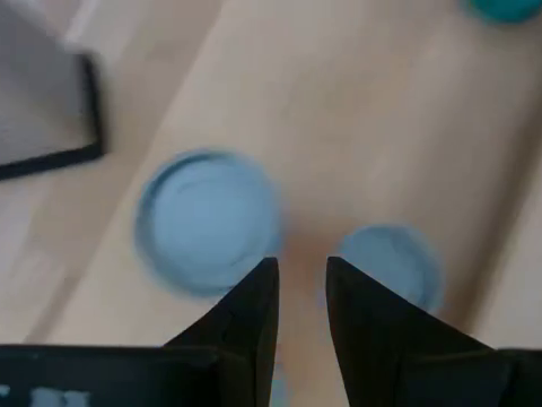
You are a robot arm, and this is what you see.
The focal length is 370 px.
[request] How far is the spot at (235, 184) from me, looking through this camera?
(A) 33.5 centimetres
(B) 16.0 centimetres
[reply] (B) 16.0 centimetres
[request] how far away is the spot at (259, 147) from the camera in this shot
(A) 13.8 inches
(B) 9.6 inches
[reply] (B) 9.6 inches
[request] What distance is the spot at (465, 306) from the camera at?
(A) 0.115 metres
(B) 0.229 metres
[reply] (B) 0.229 metres
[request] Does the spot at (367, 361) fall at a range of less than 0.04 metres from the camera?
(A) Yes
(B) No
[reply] (B) No
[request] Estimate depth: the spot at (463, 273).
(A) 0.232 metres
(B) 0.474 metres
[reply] (A) 0.232 metres
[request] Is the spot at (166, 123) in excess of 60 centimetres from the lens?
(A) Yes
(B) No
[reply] (B) No
